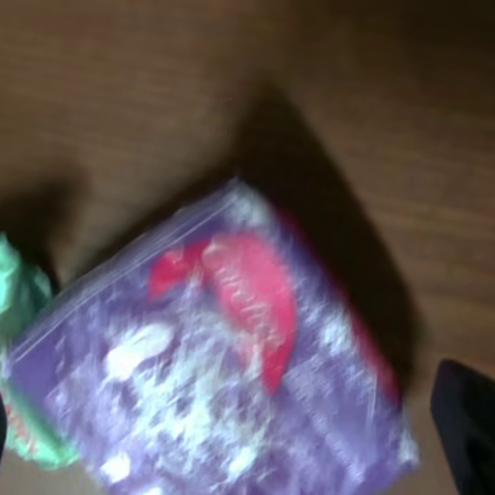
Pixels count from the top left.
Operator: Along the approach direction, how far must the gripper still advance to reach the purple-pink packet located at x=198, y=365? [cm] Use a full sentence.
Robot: The forward offset of the purple-pink packet located at x=198, y=365 from the gripper's fingertips along the approach axis is 4.7 cm.
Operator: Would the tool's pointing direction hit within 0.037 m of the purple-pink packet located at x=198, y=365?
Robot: yep
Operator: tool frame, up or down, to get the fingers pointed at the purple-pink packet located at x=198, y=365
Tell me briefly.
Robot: It's down in the gripper's frame.
